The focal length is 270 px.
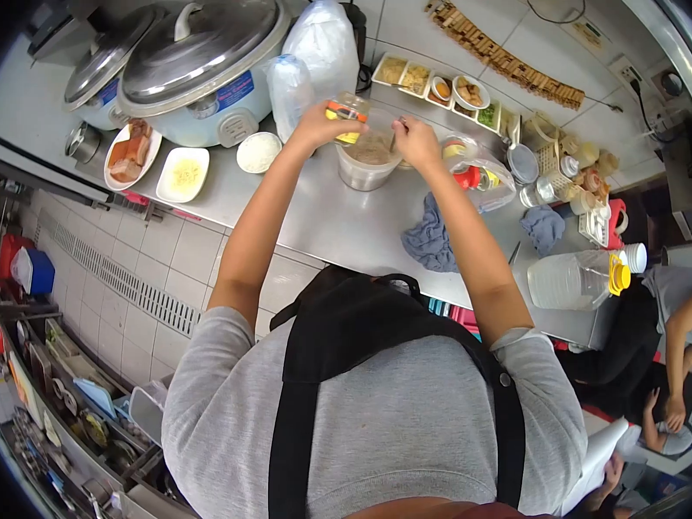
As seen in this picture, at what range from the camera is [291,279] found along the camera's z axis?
1371 millimetres

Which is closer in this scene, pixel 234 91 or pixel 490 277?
pixel 490 277

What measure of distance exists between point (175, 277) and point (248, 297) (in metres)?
1.306

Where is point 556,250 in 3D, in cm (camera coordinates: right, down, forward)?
(63.8, -2.8, 62.6)

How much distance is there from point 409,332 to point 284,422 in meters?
0.156

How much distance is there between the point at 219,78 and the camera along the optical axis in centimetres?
35.3

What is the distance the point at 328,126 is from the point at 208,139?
1.225 ft

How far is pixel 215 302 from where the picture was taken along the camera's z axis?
32.8 centimetres

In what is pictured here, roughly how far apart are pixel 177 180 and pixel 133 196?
56.2 centimetres

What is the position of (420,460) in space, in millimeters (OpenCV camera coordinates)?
(47, 134, 134)

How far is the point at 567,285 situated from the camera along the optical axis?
46.3 cm

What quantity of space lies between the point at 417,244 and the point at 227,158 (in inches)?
20.08

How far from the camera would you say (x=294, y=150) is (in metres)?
0.340

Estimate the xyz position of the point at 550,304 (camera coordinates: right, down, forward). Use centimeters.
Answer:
(52.6, 11.6, 53.2)

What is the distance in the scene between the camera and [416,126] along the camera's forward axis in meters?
0.384

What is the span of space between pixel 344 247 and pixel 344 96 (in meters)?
0.393

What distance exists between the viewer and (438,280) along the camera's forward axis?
60.9 centimetres

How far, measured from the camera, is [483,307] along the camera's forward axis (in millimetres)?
326

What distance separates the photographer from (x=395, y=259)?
2.052 ft
